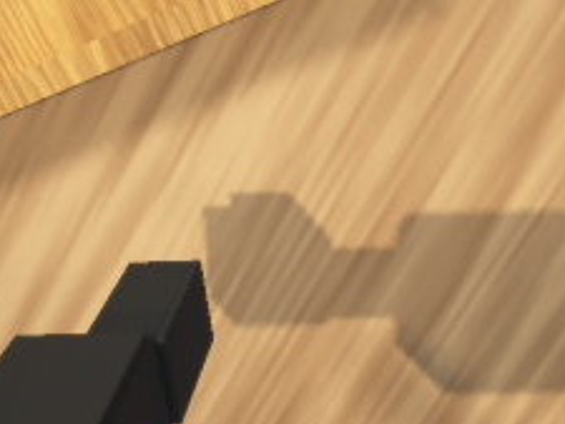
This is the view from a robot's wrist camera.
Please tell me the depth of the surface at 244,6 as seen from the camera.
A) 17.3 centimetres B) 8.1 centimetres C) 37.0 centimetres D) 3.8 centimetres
A) 17.3 centimetres
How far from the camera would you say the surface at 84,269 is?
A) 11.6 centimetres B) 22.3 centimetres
B) 22.3 centimetres
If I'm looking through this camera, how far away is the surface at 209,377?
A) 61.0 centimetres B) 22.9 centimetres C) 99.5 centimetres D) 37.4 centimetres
B) 22.9 centimetres
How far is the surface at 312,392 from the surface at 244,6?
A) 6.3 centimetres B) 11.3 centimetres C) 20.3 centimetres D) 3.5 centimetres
B) 11.3 centimetres
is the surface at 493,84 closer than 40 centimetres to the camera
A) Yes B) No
A) Yes
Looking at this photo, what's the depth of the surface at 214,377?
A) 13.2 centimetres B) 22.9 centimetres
B) 22.9 centimetres
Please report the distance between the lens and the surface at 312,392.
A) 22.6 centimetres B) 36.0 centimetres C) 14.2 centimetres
A) 22.6 centimetres
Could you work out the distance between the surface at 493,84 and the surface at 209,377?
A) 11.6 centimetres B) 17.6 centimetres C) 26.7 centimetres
A) 11.6 centimetres
